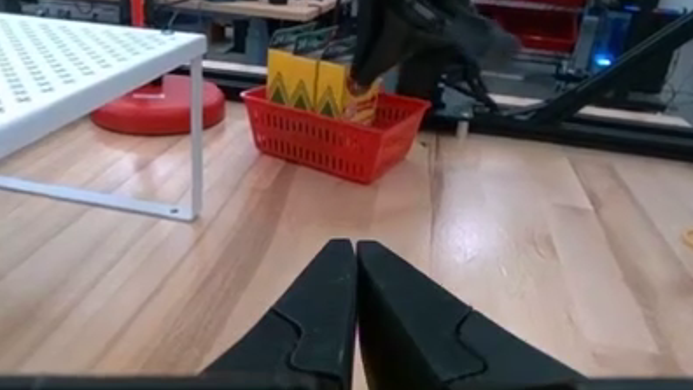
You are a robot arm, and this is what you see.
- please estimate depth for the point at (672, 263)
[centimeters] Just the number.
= 43.5
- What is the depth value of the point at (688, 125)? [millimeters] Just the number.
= 685
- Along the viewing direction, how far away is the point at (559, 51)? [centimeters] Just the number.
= 362.0
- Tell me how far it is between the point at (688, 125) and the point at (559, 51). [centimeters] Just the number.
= 318.8
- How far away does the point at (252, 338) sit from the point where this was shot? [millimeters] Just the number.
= 68
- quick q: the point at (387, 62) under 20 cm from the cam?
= no
